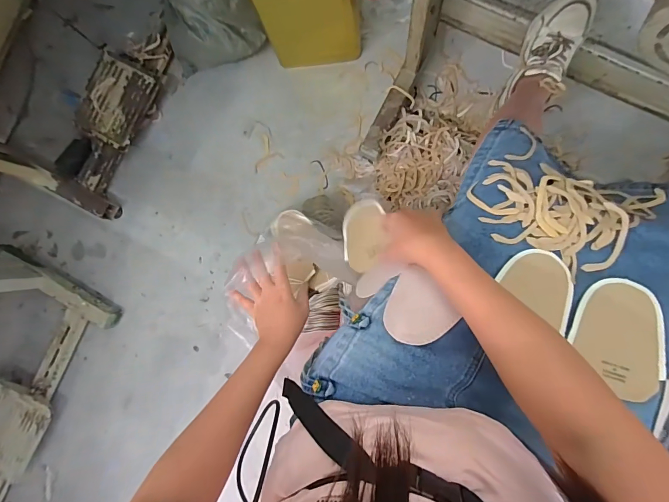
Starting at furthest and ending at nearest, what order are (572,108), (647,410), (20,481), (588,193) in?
(20,481), (572,108), (588,193), (647,410)

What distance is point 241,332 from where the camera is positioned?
0.555m

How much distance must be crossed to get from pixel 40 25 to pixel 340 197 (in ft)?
3.349

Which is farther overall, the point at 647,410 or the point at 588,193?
the point at 588,193

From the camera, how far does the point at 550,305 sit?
43.1 cm

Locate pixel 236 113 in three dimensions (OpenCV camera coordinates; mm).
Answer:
(-287, -401, 1065)

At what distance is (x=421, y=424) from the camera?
346 mm

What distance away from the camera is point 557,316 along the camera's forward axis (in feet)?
1.382

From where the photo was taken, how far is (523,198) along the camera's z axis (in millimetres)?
460

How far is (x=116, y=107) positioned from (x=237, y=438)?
1.011 metres

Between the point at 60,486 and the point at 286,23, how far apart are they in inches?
58.53

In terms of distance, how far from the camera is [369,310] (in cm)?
45.7

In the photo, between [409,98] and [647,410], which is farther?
[409,98]

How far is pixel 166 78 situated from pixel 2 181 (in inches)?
25.33

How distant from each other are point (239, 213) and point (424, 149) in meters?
0.544

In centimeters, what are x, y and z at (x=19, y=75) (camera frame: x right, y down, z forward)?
(-94.6, -52.5, 109.3)

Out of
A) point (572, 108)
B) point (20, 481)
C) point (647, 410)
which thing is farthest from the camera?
point (20, 481)

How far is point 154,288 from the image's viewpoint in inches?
42.47

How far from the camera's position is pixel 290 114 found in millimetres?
1034

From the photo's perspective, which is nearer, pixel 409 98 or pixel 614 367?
pixel 614 367

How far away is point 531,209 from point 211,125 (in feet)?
3.060

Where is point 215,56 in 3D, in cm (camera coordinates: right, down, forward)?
(-32.7, -53.4, 99.9)

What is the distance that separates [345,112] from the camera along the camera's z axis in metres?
1.030
